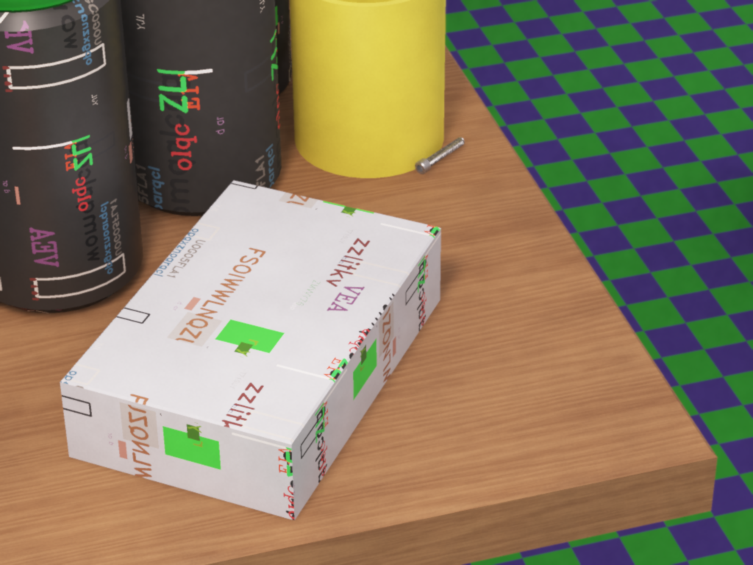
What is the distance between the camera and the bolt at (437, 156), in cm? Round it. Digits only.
91
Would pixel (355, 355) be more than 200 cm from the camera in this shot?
No.
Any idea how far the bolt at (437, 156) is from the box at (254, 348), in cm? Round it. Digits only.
19
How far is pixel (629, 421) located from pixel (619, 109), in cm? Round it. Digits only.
200
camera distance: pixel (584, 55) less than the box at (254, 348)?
No.
